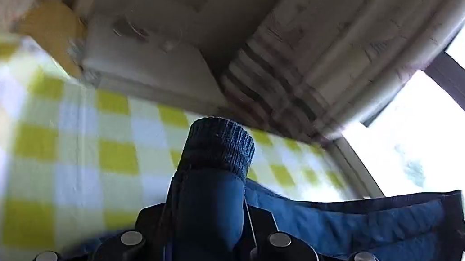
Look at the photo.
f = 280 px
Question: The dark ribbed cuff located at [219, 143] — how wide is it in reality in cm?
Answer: roughly 2.8 cm

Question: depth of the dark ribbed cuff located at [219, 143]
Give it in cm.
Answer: roughly 10.5 cm

